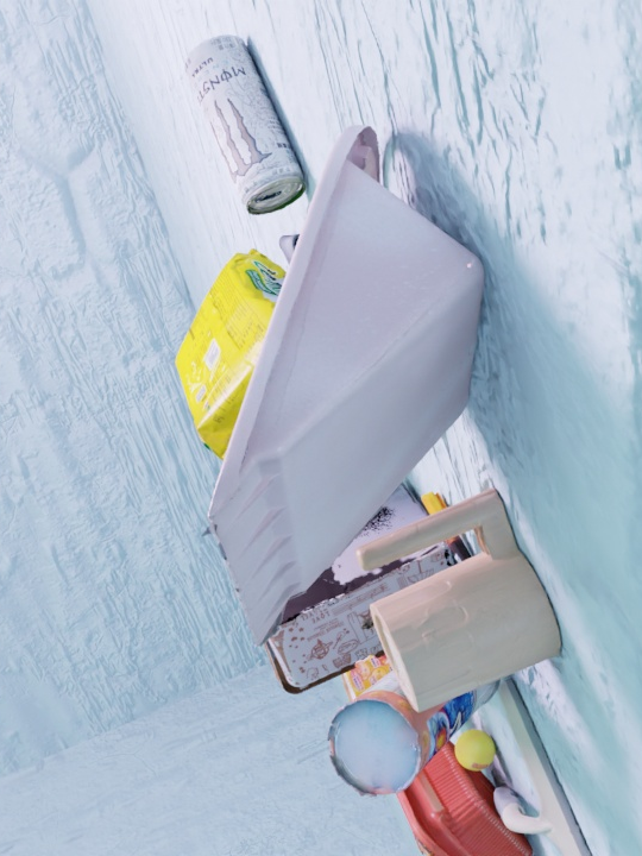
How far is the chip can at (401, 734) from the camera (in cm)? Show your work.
Edge pixels: (491, 683), (387, 794)
Physical size parallel to the image plane ≈ 11.6 cm
Apparent size = √((491 - 387)² + (794 - 683)²) = 152 px
Focal length ≈ 1090 px
Depth = focal length · physical size / apparent size = 1090 · 11.6 / 152 = 83.2 cm
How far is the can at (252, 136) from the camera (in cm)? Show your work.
Edge pixels: (208, 41), (283, 208)
Physical size parallel to the image plane ≈ 15.7 cm
Apparent size = √((283 - 208)² + (208 - 41)²) = 183 px
Depth = focal length · physical size / apparent size = 1090 · 15.7 / 183 = 93.5 cm
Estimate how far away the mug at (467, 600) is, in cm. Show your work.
Edge pixels: (421, 518), (492, 682)
Physical size parallel to the image plane ≈ 12.0 cm
Apparent size = √((492 - 421)² + (682 - 518)²) = 179 px
Depth = focal length · physical size / apparent size = 1090 · 12.0 / 179 = 73.1 cm
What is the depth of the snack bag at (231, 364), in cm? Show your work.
Edge pixels: (263, 253), (200, 438)
Physical size parallel to the image plane ≈ 18.8 cm
Apparent size = √((263 - 200)² + (438 - 253)²) = 195 px
Depth = focal length · physical size / apparent size = 1090 · 18.8 / 195 = 105.1 cm
